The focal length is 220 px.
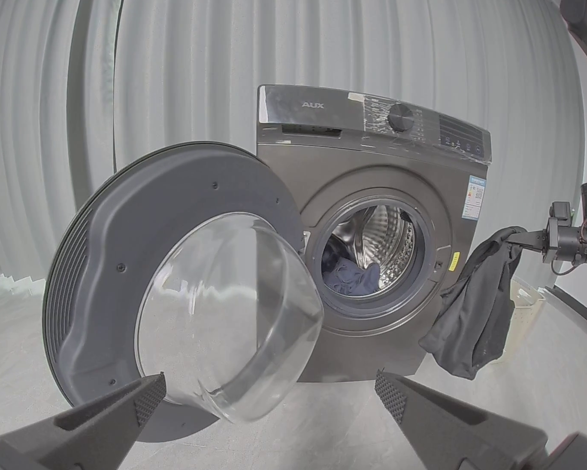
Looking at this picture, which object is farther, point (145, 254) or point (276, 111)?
point (276, 111)

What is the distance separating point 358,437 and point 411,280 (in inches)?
19.16

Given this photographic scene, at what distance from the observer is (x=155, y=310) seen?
7.24 inches

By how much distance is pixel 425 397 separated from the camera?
0.06 m

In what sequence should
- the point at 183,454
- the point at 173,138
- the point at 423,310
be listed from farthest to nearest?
the point at 173,138, the point at 423,310, the point at 183,454

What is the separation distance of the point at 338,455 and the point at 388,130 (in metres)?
0.81

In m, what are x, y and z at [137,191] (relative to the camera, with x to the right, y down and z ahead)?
(-0.130, -0.040, 0.162)

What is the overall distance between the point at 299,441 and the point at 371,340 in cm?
36.3

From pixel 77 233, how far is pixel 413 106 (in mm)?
615

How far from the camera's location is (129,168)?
6.62 inches

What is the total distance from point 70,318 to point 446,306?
57.9cm

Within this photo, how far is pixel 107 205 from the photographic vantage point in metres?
0.15

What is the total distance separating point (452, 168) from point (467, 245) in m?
0.22

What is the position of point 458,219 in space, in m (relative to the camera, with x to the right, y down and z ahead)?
(0.435, -0.050, 0.526)

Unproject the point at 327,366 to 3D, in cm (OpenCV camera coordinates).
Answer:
(11.8, 41.4, 64.0)

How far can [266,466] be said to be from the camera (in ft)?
1.27

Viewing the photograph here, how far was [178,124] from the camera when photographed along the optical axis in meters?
0.90

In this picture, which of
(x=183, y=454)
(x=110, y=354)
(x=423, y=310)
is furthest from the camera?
(x=423, y=310)

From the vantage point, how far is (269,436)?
0.47 metres

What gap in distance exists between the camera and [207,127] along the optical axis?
922 millimetres

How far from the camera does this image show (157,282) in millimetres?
188

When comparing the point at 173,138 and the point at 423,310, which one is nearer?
the point at 423,310

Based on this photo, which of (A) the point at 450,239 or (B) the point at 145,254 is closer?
(B) the point at 145,254
